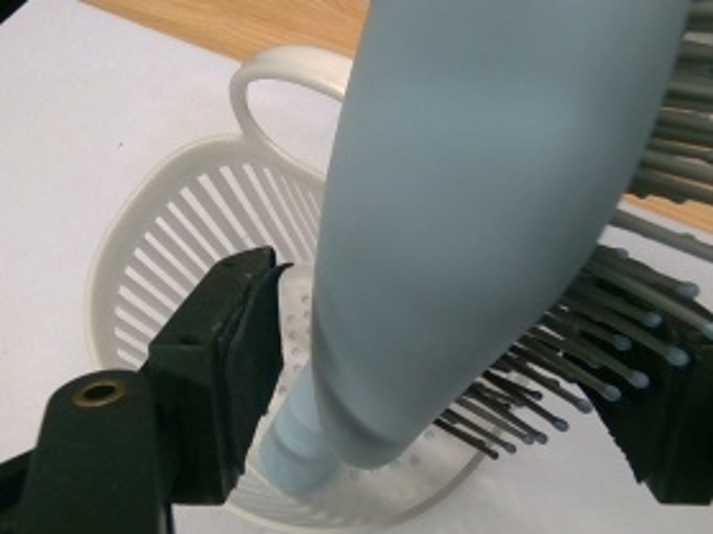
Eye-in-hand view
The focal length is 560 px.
**Camera-to-white slatted basket located at (x=157, y=244) range?**
I'd say 0.202 metres.

**Of the two, the spot at pixel (x=149, y=152) and the spot at pixel (x=302, y=198), which is closest to the camera?**
The spot at pixel (x=302, y=198) is nearer.

**Quick one: depth of the spot at pixel (x=606, y=527)?**
I'd say 0.198 metres.

**what is distance of the spot at pixel (x=458, y=463) to the camera**
Its depth is about 0.215 metres.

**whats closer to the camera the spot at pixel (x=118, y=223) or the spot at pixel (x=52, y=24)**
The spot at pixel (x=118, y=223) is nearer the lens.

